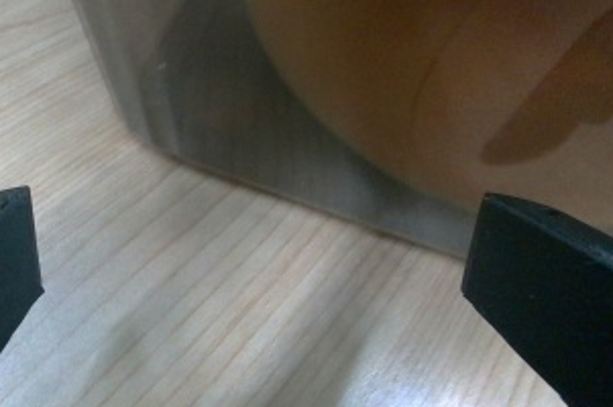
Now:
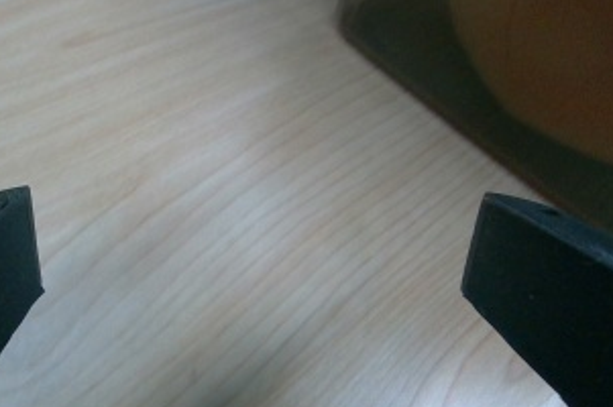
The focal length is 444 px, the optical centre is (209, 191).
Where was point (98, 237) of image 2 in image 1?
out of view
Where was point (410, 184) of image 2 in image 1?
[203, 401]
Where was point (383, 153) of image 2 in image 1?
[165, 345]
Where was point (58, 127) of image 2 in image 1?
out of view
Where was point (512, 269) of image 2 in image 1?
on the gripper
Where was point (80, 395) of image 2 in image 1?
out of view
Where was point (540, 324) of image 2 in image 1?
on the gripper
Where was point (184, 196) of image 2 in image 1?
out of view
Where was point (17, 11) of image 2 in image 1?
out of view
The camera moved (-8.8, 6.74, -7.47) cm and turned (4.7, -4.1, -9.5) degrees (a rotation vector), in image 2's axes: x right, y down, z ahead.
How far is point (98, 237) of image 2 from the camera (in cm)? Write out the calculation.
In image 1: out of view, so can't triangulate
Depth ≈ 16.5 cm
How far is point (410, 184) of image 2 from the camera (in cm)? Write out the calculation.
In image 1: (203, 401)
Lens distortion: small
Corrected for the turn = (203, 401) rotated by (-4.7, 4.1, 9.5) degrees = (196, 446)
Parallax in y = 446 − 184 = 262 px
Pixels from centre = 446 − 191 = 255 px
Depth = (focal length × move down − pixels from centre × move ahead) / parallax = (444 × 6.74 − 255 × (-7.47)) / 262 = (2992.56 − (-1904.85)) / 262 = 4897.41 / 262 = 18.7 cm
